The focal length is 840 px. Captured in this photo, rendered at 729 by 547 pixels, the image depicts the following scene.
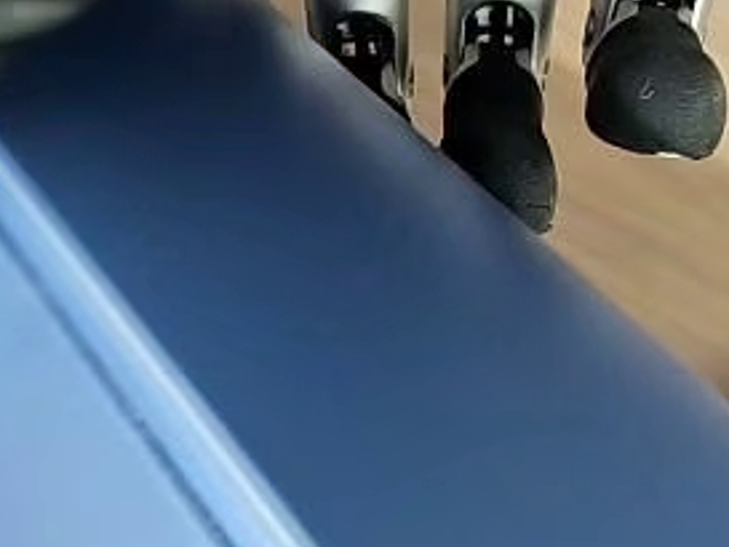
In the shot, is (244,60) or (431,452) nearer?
(431,452)

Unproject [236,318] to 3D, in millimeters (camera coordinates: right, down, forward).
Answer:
(-11, 4, 74)

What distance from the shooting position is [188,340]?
0.072 metres

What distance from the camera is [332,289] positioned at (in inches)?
3.13

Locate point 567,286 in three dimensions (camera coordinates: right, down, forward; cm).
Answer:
(2.2, 0.1, 9.3)

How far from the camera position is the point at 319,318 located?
0.077 meters

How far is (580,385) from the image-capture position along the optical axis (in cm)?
8.3

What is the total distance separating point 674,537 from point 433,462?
0.074ft

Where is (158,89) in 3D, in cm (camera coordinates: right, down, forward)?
(-2.2, -2.0, 8.7)

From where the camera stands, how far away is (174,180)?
0.081 metres

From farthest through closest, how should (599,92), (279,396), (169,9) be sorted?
(599,92) > (169,9) > (279,396)

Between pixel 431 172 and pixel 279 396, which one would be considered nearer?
pixel 279 396

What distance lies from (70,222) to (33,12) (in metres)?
0.019

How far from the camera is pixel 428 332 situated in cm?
8.0

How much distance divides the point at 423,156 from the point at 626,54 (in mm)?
48

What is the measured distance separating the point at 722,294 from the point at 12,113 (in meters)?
0.430

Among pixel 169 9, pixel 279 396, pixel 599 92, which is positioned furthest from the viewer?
pixel 599 92

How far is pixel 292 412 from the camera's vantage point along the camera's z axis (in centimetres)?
7.0

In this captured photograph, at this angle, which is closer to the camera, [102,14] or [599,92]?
[102,14]

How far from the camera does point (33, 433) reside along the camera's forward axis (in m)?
0.083

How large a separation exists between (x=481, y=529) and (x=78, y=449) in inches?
1.49

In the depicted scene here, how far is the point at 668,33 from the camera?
0.128 meters
